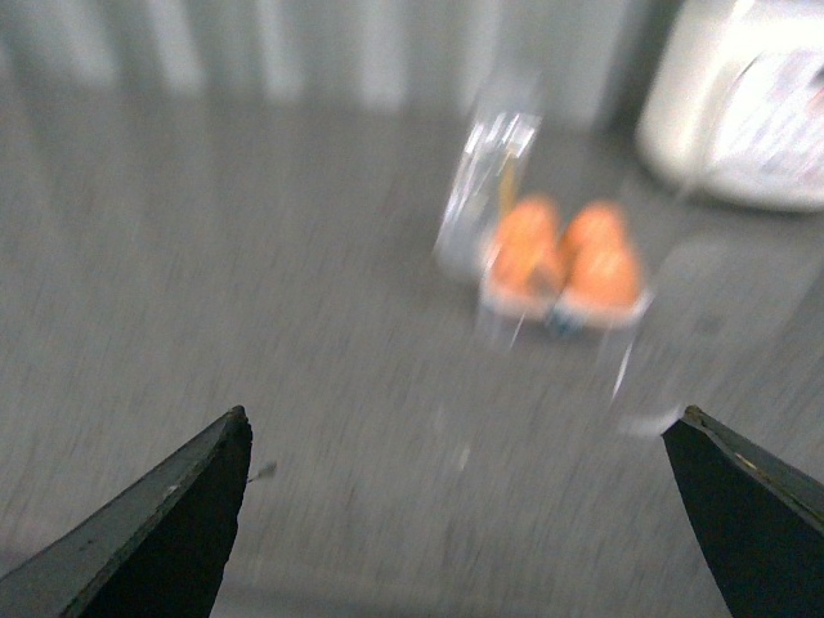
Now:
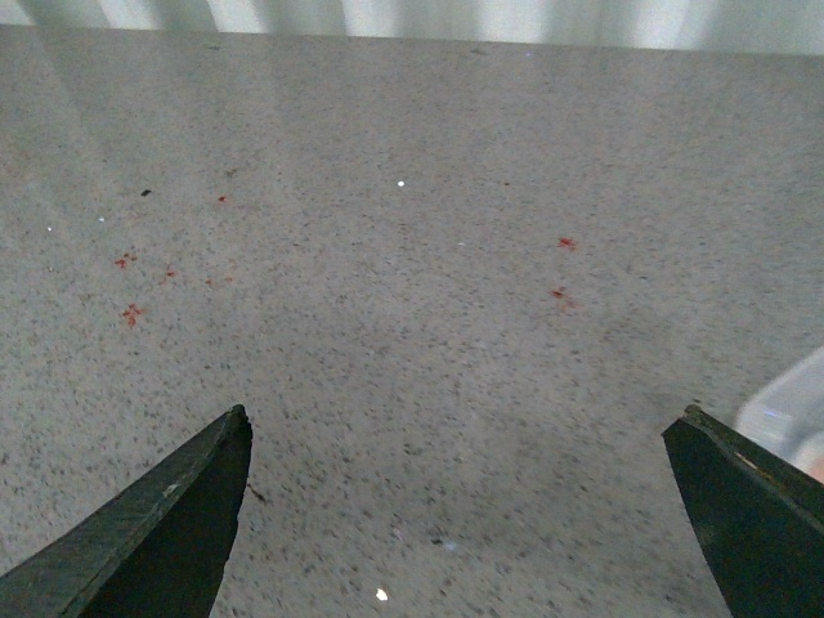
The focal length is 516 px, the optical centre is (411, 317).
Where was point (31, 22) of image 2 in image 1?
out of view
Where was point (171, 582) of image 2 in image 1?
on the gripper
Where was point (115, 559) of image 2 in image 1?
on the gripper
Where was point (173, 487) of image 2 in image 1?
on the gripper
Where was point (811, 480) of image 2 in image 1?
on the gripper
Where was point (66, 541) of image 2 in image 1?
on the gripper
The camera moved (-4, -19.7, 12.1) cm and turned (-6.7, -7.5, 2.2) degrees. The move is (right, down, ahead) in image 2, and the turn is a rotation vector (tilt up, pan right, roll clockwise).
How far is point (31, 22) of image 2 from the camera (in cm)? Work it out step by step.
Match in image 1: out of view, so can't triangulate
Depth ~ 62.0 cm
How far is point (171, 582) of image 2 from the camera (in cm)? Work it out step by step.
Match in image 1: it moves with the camera, so can't triangulate
Depth ~ 7.3 cm
